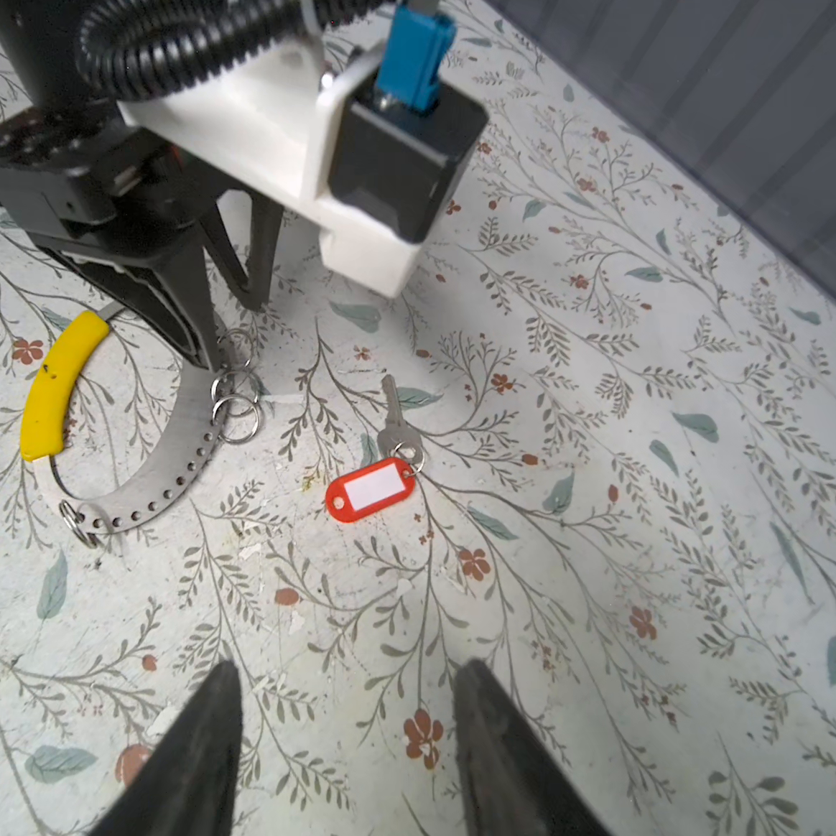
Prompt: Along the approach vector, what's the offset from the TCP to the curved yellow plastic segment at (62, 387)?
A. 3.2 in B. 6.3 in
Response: B

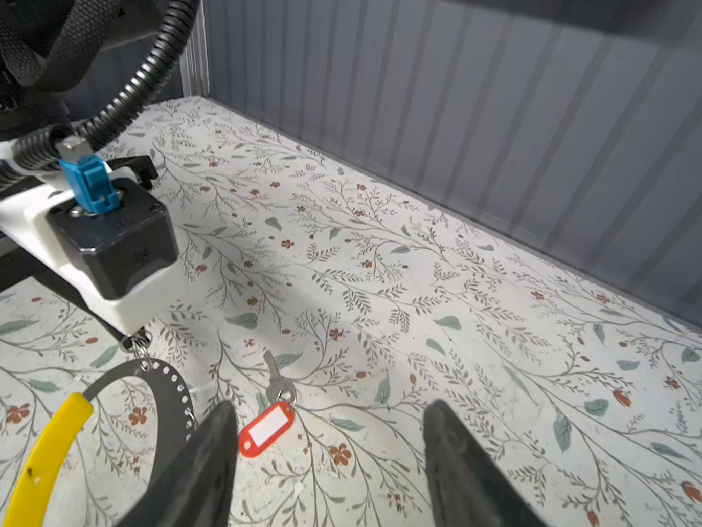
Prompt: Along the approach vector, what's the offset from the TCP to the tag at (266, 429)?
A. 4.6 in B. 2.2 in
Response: A

